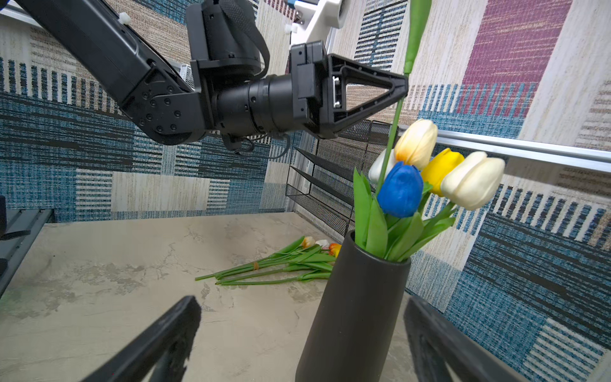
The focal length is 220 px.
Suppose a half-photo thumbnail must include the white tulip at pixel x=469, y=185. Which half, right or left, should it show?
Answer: Right.
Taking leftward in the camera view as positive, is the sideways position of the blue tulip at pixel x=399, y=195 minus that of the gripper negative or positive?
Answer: Negative.
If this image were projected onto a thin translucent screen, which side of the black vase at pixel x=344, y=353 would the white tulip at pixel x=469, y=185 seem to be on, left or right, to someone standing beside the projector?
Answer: Right.
